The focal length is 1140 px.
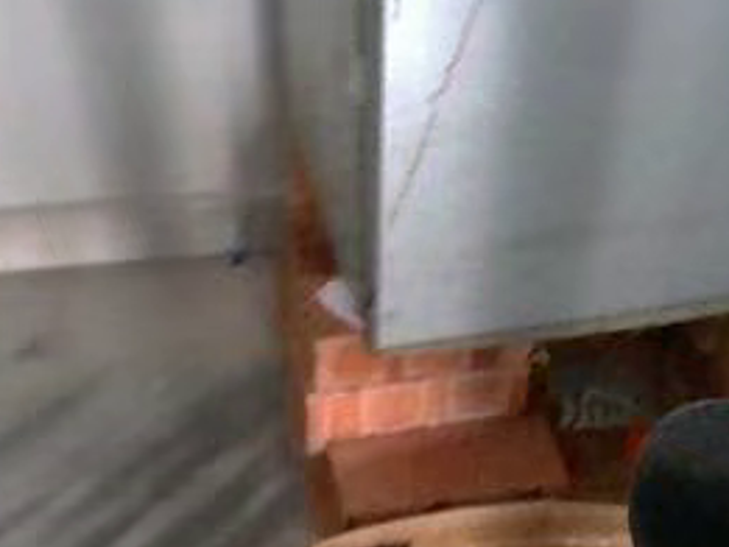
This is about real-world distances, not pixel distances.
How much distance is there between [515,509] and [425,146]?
32.6cm

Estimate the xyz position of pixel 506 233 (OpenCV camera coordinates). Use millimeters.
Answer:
(101, -28, 850)

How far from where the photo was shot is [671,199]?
86.8cm

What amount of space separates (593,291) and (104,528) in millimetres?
478

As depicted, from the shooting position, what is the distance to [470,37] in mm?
756

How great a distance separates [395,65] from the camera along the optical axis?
2.487 feet

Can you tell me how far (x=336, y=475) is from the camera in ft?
3.228

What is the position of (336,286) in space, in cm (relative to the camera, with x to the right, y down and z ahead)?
(-2.5, 1.2, 97.8)

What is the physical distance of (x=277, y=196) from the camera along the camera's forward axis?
1327mm

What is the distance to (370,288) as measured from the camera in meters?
0.869

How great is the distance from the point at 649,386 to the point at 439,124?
18.57 inches

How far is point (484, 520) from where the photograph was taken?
943 mm

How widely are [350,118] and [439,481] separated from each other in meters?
0.324

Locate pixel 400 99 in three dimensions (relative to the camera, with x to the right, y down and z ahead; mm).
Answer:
(22, -113, 771)

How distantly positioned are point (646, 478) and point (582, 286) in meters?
0.802

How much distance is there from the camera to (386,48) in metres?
0.752

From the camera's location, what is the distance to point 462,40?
756 mm
